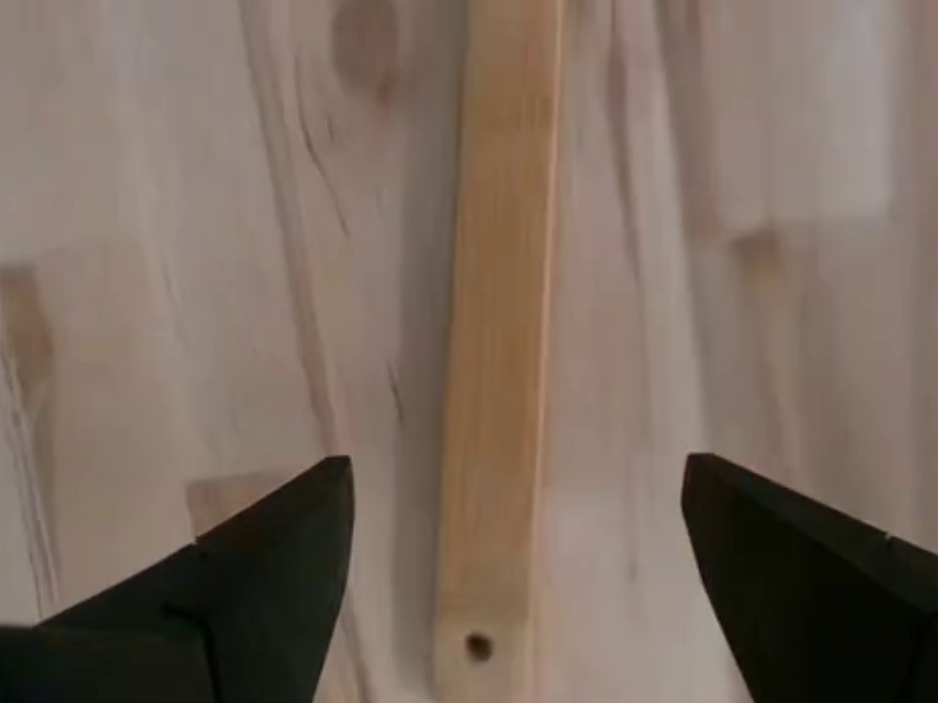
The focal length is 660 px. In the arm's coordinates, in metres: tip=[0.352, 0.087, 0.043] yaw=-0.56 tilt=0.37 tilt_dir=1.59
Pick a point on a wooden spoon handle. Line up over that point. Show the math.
Wooden spoon handle: at (492, 407)
Where the gripper would land: (555, 431)
Error right in the image ≈ -0.015 m
Error up in the image ≈ 0.006 m
Image right, in the arm's axes = (cos(yaw), sin(yaw)) = (cos(-0.56), sin(-0.56)) = (0.847, -0.531)
Image up, in the arm's axes = (-sin(yaw), cos(yaw)) = (0.531, 0.847)
Move = error right × image right + error up × image up = -0.015 × (0.847, -0.531) + 0.006 × (0.531, 0.847) = (-0.010, 0.013) m
Target = tip + move = (0.352, 0.087) + (-0.010, 0.013) = (0.342, 0.100) m
Length of the move = √((-0.010)² + 0.013²) = 0.016 m
Lined up already (within 0.02 m)? 0.016 < 0.02, so yes
